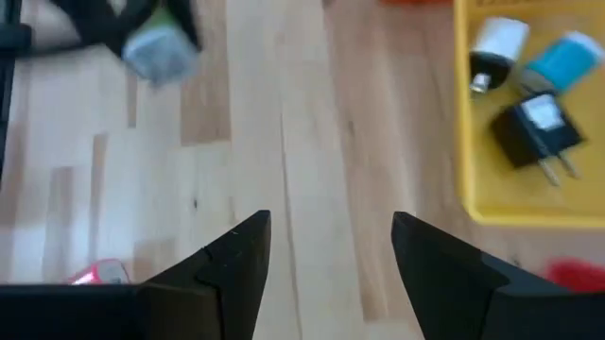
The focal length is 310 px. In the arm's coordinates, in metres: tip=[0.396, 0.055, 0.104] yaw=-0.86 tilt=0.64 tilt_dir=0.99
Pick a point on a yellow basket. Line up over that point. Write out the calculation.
Yellow basket: pixel (465, 142)
Spot straight below the gripper: (350, 236)
Gap right in the image ≈ 0.067 m
Gap up in the image ≈ 0.048 m
Image right, in the arm's axes = (cos(yaw), sin(yaw)) = (cos(-0.86), sin(-0.86)) = (0.652, -0.758)
Image up, in the arm's axes = (-sin(yaw), cos(yaw)) = (0.758, 0.652)
Move = gap right × image right + gap up × image up = 0.067 × (0.652, -0.758) + 0.048 × (0.758, 0.652) = (0.080, -0.019) m
New position = tip + move = (0.396, 0.055) + (0.080, -0.019) = (0.476, 0.036) m
Length of the move = √(0.080² + (-0.019)²) = 0.082 m
Lined up before the move (within 0.02 m)? 0.082 ≥ 0.02, so no
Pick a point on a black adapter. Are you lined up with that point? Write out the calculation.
Black adapter: pixel (534, 127)
Spot straight below the gripper: (350, 236)
Gap right in the image ≈ 0.111 m
Gap up in the image ≈ 0.060 m
Image right, in the arm's axes = (cos(yaw), sin(yaw)) = (cos(-0.86), sin(-0.86)) = (0.652, -0.758)
Image up, in the arm's axes = (-sin(yaw), cos(yaw)) = (0.758, 0.652)
Move = gap right × image right + gap up × image up = 0.111 × (0.652, -0.758) + 0.060 × (0.758, 0.652) = (0.118, -0.045) m
New position = tip + move = (0.396, 0.055) + (0.118, -0.045) = (0.514, 0.010) m
Length of the move = √(0.118² + (-0.045)²) = 0.126 m
Lined up (within 0.02 m)? 0.126 ≥ 0.02, so no
